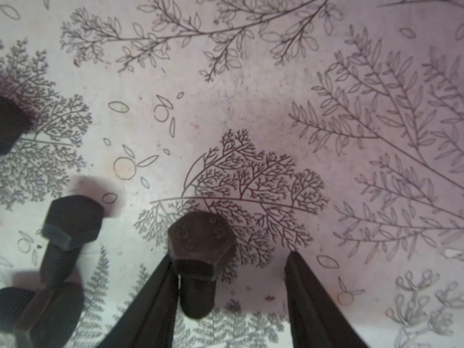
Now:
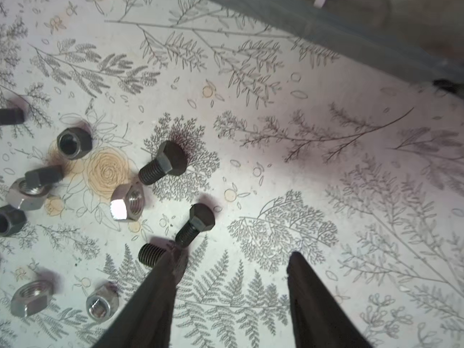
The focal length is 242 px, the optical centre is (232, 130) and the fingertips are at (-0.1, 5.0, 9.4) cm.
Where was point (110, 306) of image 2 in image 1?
out of view
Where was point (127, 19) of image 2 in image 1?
out of view
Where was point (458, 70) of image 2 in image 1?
out of view
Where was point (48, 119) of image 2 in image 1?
out of view
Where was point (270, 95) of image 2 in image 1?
out of view
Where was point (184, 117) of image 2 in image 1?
[4, 43]
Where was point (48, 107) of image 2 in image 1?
out of view
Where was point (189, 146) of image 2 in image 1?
[28, 96]
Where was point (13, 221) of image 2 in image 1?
out of view
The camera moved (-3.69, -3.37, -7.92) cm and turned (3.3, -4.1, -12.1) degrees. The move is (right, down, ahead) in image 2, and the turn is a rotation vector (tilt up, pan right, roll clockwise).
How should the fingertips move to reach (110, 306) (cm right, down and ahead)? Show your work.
In image 1: out of view, so can't triangulate
Depth ≈ 18.9 cm
Right of the camera ≈ -9.6 cm
Down from the camera ≈ 12.9 cm
Offset = (right, down, depth) - fingertips = (-9.6, 12.9, 18.9) - (-0.1, 5.0, 9.4) = (-9.5, 7.9, 9.5) cm
Between the fingers? no
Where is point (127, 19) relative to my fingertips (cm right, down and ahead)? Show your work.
In image 1: out of view, so can't triangulate
Depth ≈ 18.0 cm
Right of the camera ≈ -7.8 cm
Down from the camera ≈ -7.7 cm
Offset = (right, down, depth) - fingertips = (-7.8, -7.7, 18.0) - (-0.1, 5.0, 9.4) = (-7.7, -12.7, 8.6) cm
Between the fingers? no
